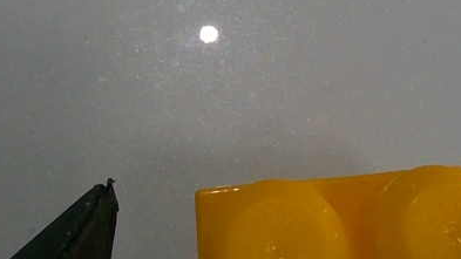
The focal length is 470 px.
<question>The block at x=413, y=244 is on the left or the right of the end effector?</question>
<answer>right</answer>
